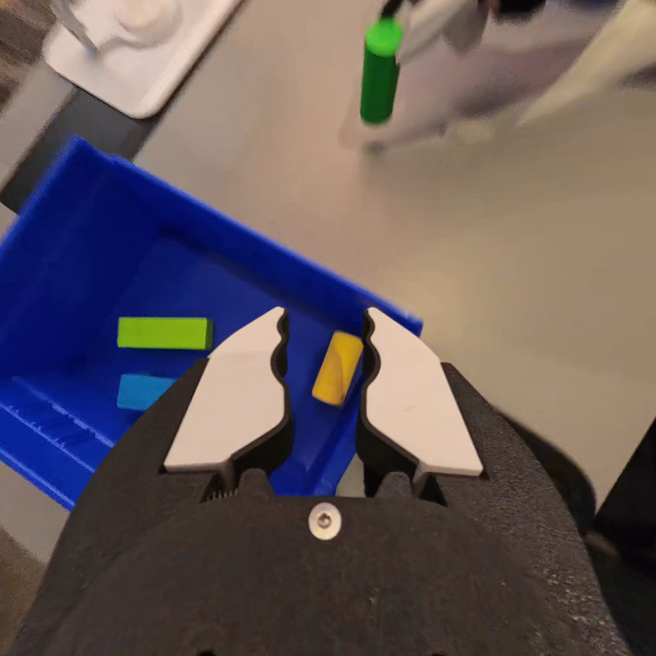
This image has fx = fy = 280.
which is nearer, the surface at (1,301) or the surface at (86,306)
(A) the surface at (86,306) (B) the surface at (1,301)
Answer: B
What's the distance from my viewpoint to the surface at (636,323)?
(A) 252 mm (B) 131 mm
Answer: A
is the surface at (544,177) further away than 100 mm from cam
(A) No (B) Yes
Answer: B
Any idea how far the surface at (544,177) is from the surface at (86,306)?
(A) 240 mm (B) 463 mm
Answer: B
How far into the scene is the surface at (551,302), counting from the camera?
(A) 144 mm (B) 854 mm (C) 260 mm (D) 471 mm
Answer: C
